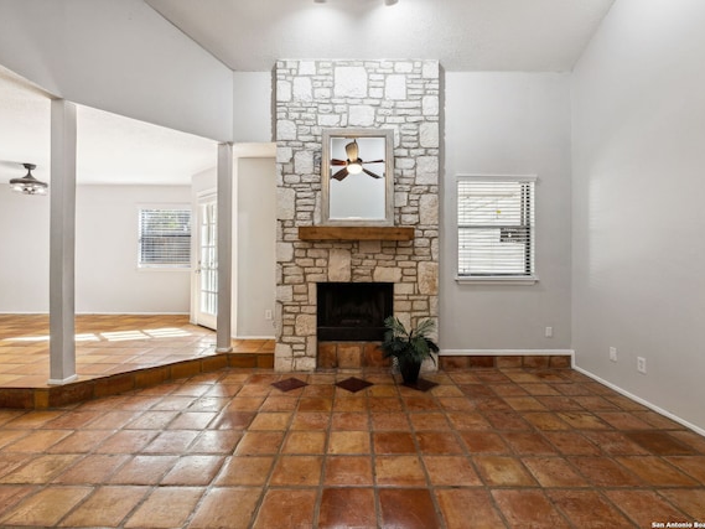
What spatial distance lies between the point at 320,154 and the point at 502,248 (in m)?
2.30

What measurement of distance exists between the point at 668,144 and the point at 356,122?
2.70 metres

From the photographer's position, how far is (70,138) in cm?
267

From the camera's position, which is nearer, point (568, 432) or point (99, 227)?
point (568, 432)

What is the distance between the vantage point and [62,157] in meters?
2.64

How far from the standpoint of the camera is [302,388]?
9.81ft

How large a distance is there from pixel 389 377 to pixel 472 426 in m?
1.10

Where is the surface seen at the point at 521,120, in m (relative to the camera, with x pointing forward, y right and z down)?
(3.47, 1.91, -1.62)

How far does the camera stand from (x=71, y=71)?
2591 mm

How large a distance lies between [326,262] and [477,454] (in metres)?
2.21

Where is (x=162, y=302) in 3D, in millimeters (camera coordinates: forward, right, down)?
(5830, -3463, 702)

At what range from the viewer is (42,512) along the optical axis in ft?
5.07

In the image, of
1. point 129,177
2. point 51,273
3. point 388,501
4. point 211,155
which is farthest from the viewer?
point 129,177

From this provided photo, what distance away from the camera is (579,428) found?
222 centimetres

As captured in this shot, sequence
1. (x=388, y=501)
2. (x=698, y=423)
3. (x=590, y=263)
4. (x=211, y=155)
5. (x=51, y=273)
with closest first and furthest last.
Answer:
(x=388, y=501)
(x=698, y=423)
(x=51, y=273)
(x=590, y=263)
(x=211, y=155)

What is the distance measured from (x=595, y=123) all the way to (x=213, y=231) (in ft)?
16.2

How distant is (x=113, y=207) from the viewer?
5.81m

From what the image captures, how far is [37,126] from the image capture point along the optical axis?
3400mm

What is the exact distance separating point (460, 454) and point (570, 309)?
8.03 feet

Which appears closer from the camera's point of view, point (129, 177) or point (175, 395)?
point (175, 395)

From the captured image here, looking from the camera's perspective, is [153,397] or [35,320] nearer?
[153,397]

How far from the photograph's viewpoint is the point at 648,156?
8.23 ft

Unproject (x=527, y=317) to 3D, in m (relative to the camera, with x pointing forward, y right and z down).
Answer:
(3.48, 1.99, 0.60)
